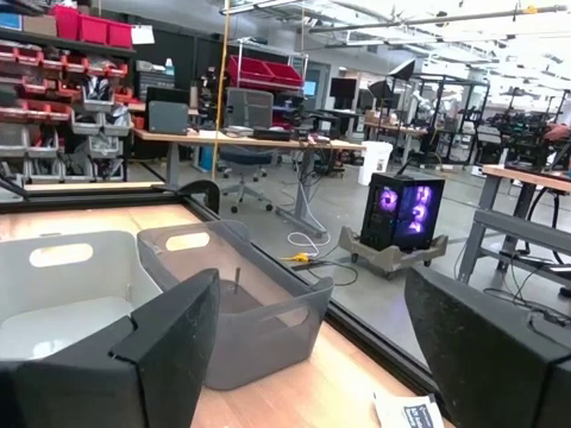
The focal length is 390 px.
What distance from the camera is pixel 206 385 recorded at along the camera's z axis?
332 mm

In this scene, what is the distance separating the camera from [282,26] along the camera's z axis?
4.710 meters

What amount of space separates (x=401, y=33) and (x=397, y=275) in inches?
141.88

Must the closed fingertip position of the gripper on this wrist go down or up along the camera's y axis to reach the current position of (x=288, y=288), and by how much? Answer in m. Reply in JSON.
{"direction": "down", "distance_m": 0.068}

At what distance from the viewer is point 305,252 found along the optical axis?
2.522 metres

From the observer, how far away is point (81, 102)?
183.3 centimetres

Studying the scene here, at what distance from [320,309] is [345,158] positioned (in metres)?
4.336

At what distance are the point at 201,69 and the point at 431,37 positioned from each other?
9.368ft

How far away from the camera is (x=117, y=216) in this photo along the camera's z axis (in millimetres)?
686

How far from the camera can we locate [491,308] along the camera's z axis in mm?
78

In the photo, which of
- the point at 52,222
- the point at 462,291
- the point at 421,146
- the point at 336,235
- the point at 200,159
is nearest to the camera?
the point at 462,291

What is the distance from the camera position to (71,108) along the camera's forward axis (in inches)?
71.29

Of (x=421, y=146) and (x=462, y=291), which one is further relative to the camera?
(x=421, y=146)

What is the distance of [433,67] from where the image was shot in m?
4.936

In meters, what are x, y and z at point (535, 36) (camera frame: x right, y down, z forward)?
(2.750, -1.955, 4.286)

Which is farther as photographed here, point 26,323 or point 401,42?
point 401,42

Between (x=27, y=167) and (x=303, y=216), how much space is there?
6.074 feet

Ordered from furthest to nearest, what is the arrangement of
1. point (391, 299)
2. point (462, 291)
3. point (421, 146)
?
point (421, 146) → point (391, 299) → point (462, 291)

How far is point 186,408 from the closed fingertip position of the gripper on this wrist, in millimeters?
47

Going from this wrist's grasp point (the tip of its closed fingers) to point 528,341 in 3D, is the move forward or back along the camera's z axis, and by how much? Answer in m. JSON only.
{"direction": "back", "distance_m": 0.045}

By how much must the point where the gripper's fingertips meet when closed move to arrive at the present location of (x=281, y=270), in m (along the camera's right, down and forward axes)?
(-0.012, 0.048, 0.347)

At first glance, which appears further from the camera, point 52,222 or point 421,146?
point 421,146

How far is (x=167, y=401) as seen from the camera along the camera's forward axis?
0.224 ft

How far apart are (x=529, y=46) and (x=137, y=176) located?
4.477 meters

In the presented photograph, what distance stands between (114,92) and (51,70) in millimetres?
294

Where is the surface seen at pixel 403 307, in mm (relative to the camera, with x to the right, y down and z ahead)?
(616, 488, 2024)

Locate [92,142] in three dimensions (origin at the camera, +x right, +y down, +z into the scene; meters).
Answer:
(-0.967, -0.359, 1.887)
